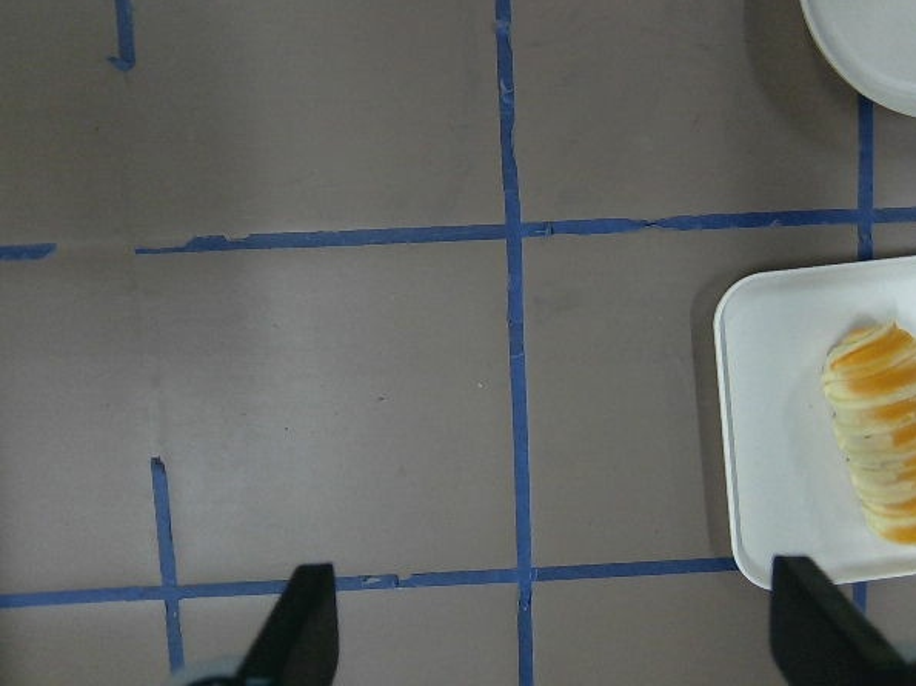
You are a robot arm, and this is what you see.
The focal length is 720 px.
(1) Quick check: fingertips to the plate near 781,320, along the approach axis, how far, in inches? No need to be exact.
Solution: Roughly 13 inches.
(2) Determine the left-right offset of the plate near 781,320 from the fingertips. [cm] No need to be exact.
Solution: Close to 18 centimetres right.
